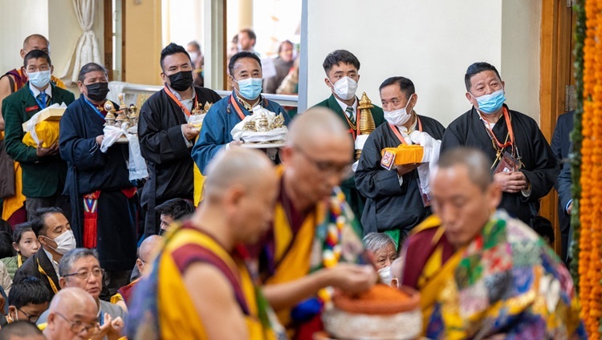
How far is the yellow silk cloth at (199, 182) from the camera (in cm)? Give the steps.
Edge pixels: (196, 164), (196, 207)
Physical size ≈ 33.2 cm
Size in the image = 207 - 164 = 43 px
Focal length ≈ 1650 px
Depth = focal length * physical size / size in the image = 1650 * 33.2 / 43 = 1274.0 cm
